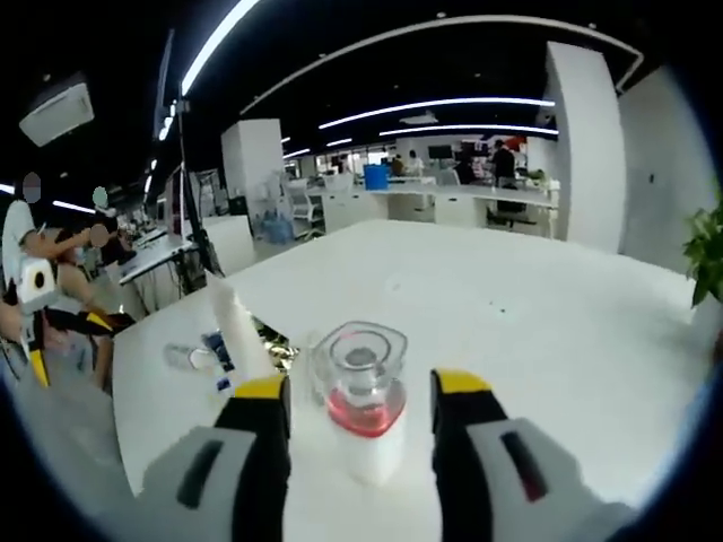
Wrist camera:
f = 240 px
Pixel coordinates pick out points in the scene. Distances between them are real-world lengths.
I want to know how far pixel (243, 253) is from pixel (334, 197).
approximately 140.0cm

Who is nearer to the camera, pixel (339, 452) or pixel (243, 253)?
pixel (339, 452)

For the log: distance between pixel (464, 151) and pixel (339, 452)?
approximately 500.5cm

